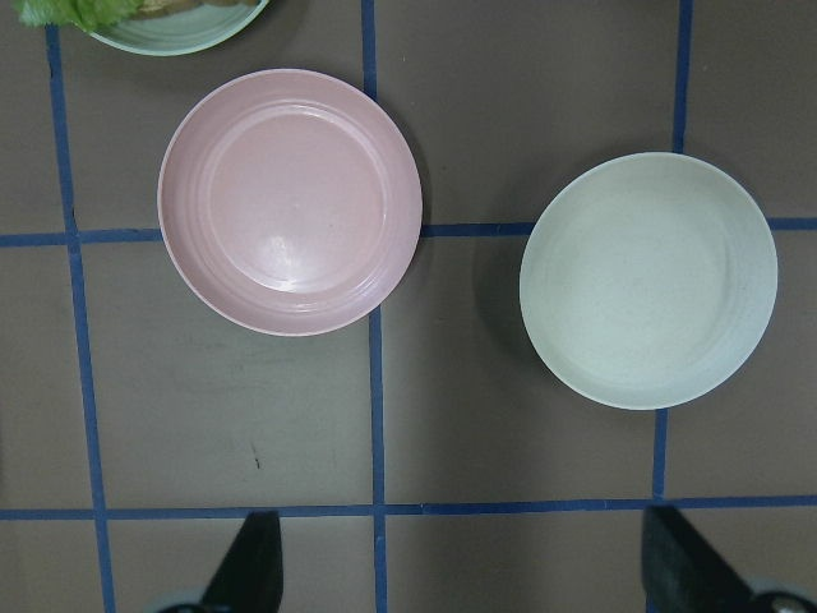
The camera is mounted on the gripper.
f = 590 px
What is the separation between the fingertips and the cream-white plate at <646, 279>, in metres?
Close to 0.375 m.
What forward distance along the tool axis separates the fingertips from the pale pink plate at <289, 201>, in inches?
Roughly 12.8 in.
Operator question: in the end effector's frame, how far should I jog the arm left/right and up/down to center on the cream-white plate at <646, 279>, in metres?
It's 0.175 m to the right and 0.045 m up in the gripper's frame.
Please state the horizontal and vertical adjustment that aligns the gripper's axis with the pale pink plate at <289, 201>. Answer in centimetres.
Aligning the claw with the pale pink plate at <289, 201> in gripper coordinates takes 11.3 cm to the left and 10.7 cm up.
